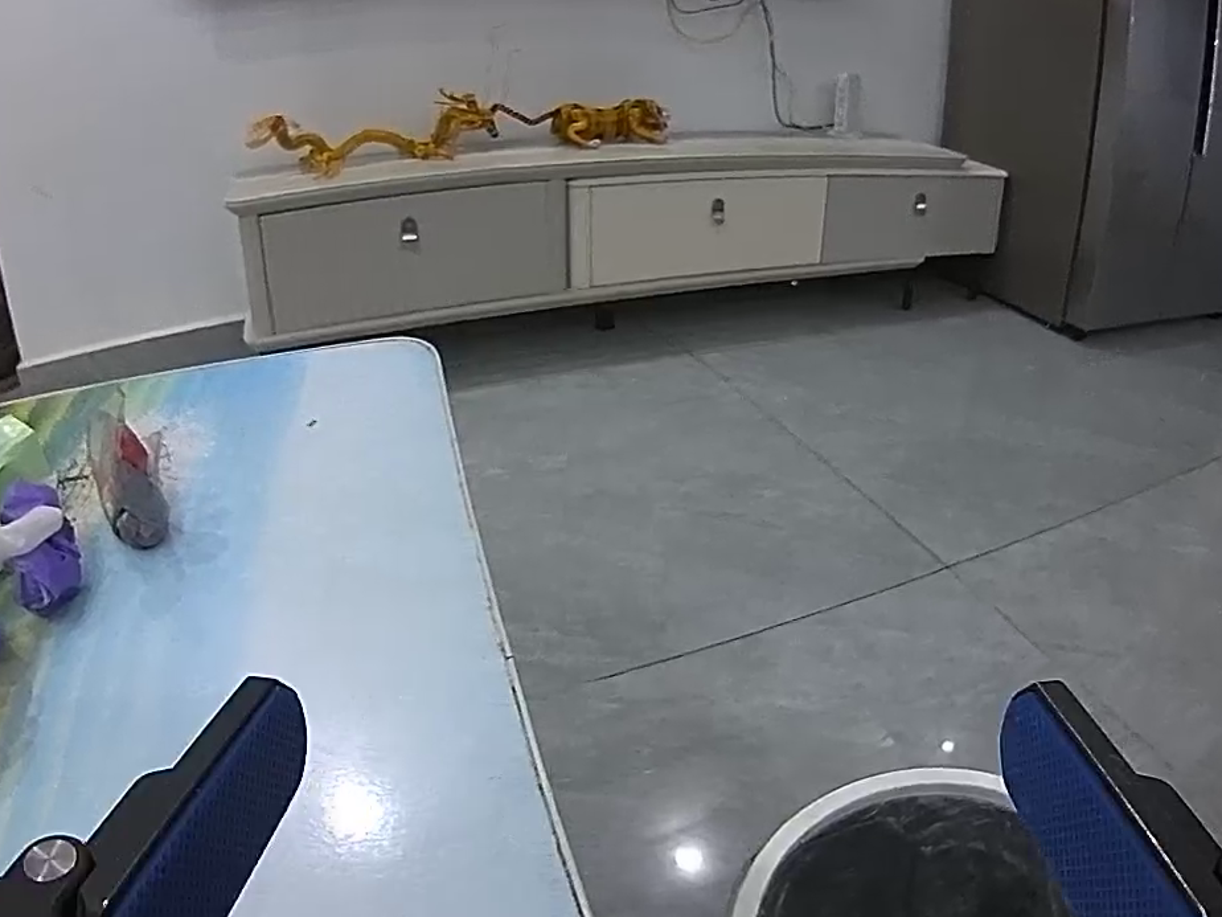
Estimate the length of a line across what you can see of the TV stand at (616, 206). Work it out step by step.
True size ≈ 31.4 cm
Edge pixels: (613, 145), (623, 299)
Size in the image = √((623 − 613)² + (299 − 145)²) = 154 px
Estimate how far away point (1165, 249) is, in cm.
184.8
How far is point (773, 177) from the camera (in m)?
1.667
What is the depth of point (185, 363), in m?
1.604
